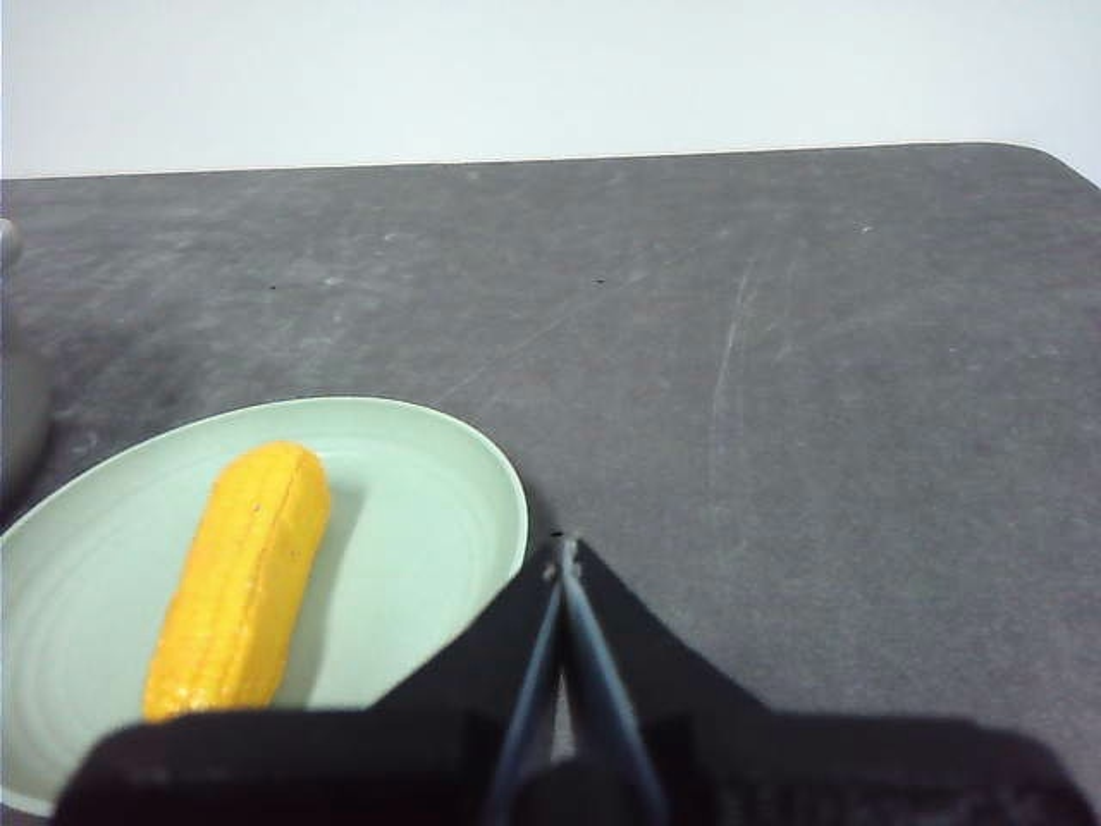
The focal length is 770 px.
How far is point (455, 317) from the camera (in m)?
0.483
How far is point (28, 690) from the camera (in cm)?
25.8
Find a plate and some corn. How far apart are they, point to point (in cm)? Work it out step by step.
Plate: pixel (432, 518), depth ≈ 31.9 cm
Corn: pixel (243, 577), depth ≈ 24.9 cm
Difference across the image ≈ 4.9 cm
Depth difference = 31.9 - 24.9 = 7.0 cm
Straight-line distance = sqrt(difference across the image^2 + depth difference^2) = sqrt(4.9^2 + 7.0^2) = 8.5 cm
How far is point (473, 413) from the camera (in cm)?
39.2
